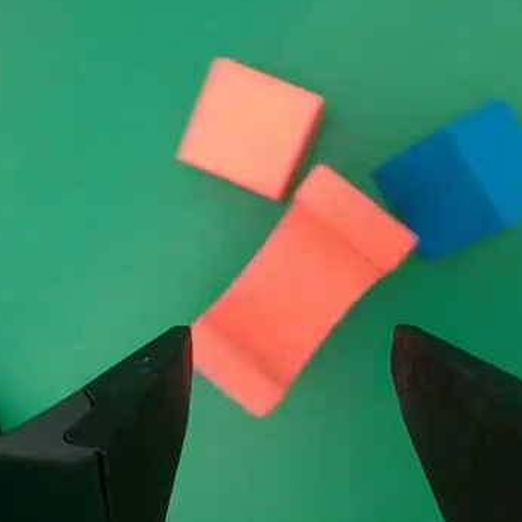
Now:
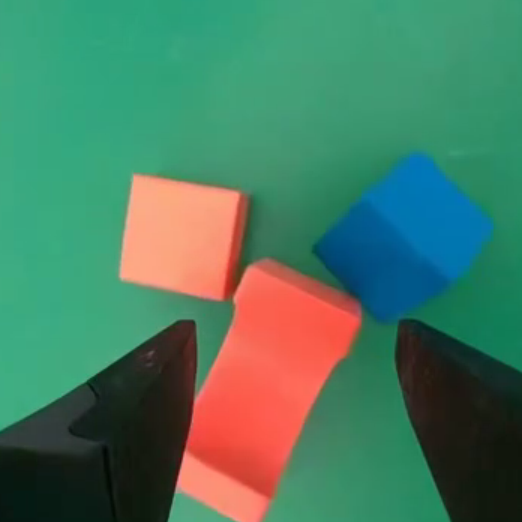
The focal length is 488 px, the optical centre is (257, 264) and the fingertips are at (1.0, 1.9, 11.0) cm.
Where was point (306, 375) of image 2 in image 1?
[340, 292]
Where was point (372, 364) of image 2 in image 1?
[408, 292]
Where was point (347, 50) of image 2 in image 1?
out of view
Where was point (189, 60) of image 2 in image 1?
out of view
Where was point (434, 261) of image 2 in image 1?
[495, 203]
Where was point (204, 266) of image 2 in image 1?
[267, 163]
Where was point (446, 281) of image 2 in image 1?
[502, 225]
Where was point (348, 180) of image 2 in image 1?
[424, 111]
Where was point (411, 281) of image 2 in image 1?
[468, 219]
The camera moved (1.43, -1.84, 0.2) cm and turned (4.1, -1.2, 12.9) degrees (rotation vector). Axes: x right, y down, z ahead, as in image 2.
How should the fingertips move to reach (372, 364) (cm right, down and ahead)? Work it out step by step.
In image 1: (408, 292)
Lens distortion: small
With the camera's turn undone = (408, 292) rotated by (-4.1, 1.2, -12.9) degrees = (426, 291)
Disparity in y = 291 − 364 = -73 px
Pixels from centre = 291 − 264 = 27 px
Depth = (focal length × move down − pixels from centre × move ahead) / disparity = (488 × (-1.84) − 27 × 0.2) / (-73) = (-897.92 − 5.4) / (-73) = -903.32 / (-73) = 12.4 cm
Right of the camera = (x − centre x) × depth / focal length = (372 − 257) × 12.4 / 488 = 2.9 cm
Down from the camera = (y − centre y) × depth / focal length = (364 − 264) × 12.4 / 488 = 2.5 cm
Offset = (right, down, depth) − fingertips = (2.9, 2.5, 12.4) − (1.0, 1.9, 11.0) = (1.9, 0.6, 1.4) cm
Would the fingertips close on that exact spot? maybe
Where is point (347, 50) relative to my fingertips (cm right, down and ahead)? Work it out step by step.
In image 1: out of view, so can't triangulate
Depth by eye ≈ 12.7 cm
Right of the camera = (x − centre x) × depth / focal length = (347 − 257) × 12.7 / 488 = 2.3 cm
Down from the camera = (y − centre y) × depth / focal length = (50 − 264) × 12.7 / 488 = -5.6 cm
Offset = (right, down, depth) − fingertips = (2.3, -5.6, 12.7) − (1.0, 1.9, 11.0) = (1.3, -7.5, 1.7) cm
Would the fingertips close on that exact spot? no
